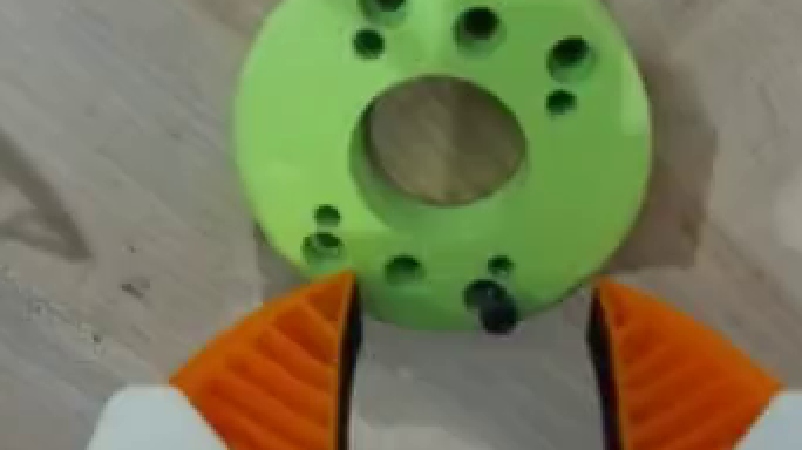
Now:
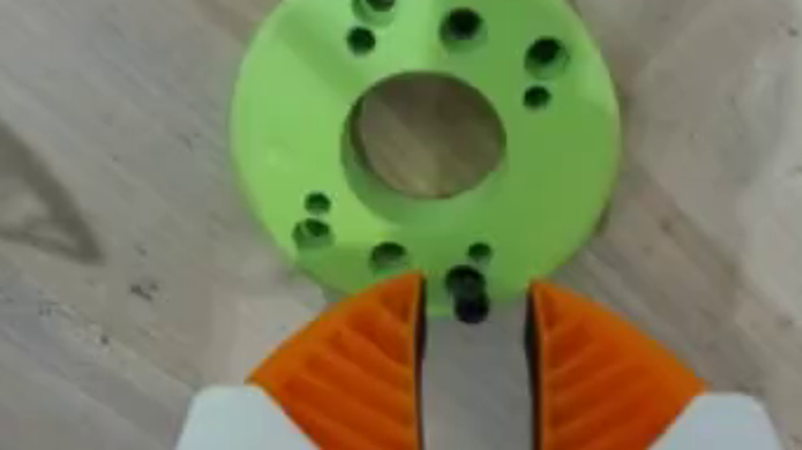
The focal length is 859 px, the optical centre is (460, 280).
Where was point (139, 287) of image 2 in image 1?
[130, 285]
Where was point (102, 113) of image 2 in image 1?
[84, 105]
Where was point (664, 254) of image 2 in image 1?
[686, 256]
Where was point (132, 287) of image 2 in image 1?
[123, 285]
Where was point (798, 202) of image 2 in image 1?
out of view
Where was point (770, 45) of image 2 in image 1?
out of view
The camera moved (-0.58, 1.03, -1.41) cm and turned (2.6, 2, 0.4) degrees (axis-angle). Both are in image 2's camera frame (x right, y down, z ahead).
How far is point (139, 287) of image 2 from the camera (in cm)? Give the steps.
Match in image 1: (130, 285)
Lens distortion: small
Corrected for the turn = (130, 285) rotated by (-2.6, -2, -0.4) degrees = (95, 327)
Shift in x = 95 - 139 = -44 px
Pixels from centre = 95 - 460 = -365 px
Depth = (focal length * move right - pixels from centre * move ahead) / shift = (859 * (-0.58) - (-365) * (-1.41)) / (-44) = (-498.22 - 514.65) / (-44) = -1012.87 / (-44) = 23.0 cm
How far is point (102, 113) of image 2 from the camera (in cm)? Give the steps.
Match in image 1: (84, 105)
Lens distortion: small
Corrected for the turn = (84, 105) rotated by (-2.6, -2, -0.4) degrees = (50, 146)
Shift in x = 50 - 102 = -52 px
Pixels from centre = 50 - 460 = -410 px
Depth = (focal length * move right - pixels from centre * move ahead) / shift = (859 * (-0.58) - (-410) * (-1.41)) / (-52) = (-498.22 - 578.1) / (-52) = -1076.32 / (-52) = 20.7 cm
